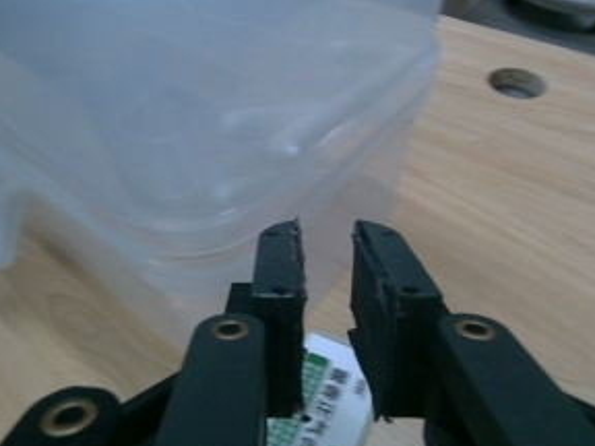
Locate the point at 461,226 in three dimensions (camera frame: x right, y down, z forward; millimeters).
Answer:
(107, 2, 295)

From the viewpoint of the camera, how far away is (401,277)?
81 millimetres

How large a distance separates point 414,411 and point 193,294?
0.107 m

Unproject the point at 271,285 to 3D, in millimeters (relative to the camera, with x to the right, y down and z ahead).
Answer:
(-5, 11, 81)

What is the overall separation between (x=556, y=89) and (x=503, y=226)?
0.181m

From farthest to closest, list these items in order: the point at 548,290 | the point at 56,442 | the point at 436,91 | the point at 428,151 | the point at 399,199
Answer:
the point at 436,91 → the point at 428,151 → the point at 399,199 → the point at 548,290 → the point at 56,442

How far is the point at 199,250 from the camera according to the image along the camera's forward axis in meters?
0.160

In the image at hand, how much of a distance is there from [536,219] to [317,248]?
0.158 m

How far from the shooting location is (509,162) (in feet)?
1.100

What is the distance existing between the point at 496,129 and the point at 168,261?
300 mm

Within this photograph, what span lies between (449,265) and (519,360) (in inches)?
8.67

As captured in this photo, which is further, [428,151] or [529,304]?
[428,151]

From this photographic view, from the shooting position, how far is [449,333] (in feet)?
0.231

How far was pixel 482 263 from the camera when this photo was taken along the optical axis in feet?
0.906

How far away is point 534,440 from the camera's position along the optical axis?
0.163 feet

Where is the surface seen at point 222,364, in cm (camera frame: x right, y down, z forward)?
(-1.1, 2.0, 6.2)

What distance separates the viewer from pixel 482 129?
362mm

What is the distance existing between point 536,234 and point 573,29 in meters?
1.725

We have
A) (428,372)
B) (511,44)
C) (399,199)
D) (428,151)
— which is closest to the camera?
(428,372)

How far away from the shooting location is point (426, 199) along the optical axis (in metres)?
0.312

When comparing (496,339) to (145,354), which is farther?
(145,354)

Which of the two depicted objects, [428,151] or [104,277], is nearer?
[104,277]

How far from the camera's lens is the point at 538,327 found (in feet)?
0.810
